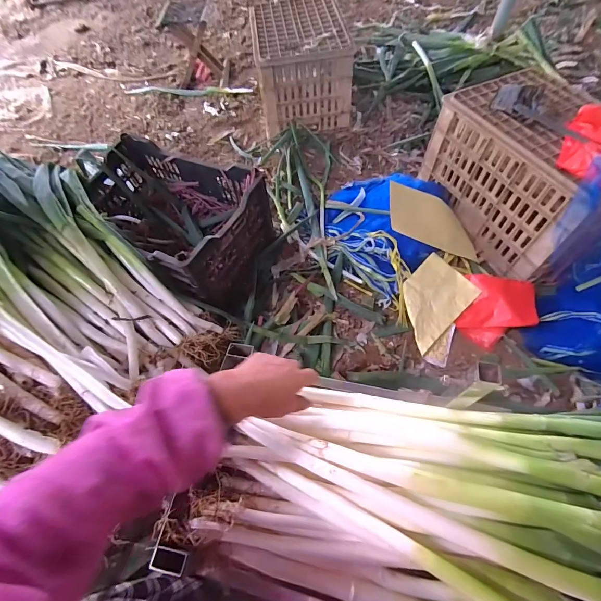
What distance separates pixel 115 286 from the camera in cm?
71.2

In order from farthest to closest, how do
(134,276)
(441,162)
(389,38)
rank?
(389,38), (441,162), (134,276)

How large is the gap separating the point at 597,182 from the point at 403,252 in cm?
40.2

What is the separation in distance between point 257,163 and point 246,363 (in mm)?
1006

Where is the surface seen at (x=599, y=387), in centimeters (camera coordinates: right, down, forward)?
(66.9, 19.4, 72.8)

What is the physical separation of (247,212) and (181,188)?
29.5 cm

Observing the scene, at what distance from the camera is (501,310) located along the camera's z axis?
810 millimetres

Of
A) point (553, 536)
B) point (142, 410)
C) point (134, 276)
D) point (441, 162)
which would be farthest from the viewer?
point (441, 162)

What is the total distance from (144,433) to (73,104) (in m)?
1.877

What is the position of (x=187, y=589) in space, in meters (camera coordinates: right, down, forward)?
(-0.183, 0.467, 0.525)

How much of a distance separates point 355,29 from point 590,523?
209.5 centimetres

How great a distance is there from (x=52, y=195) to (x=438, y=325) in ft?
3.169

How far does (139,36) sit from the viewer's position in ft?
5.876

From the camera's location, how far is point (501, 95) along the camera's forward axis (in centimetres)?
82.3

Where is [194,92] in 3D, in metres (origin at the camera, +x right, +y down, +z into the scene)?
(-0.482, -0.944, 1.480)

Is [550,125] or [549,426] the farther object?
[550,125]

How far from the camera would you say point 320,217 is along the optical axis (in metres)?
1.068

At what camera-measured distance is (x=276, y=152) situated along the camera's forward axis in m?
1.237

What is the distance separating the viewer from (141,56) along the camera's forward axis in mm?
1702

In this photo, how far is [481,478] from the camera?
395 mm

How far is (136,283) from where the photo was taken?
29.11 inches

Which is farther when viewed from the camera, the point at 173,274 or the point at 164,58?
the point at 164,58

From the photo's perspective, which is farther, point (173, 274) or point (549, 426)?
point (173, 274)
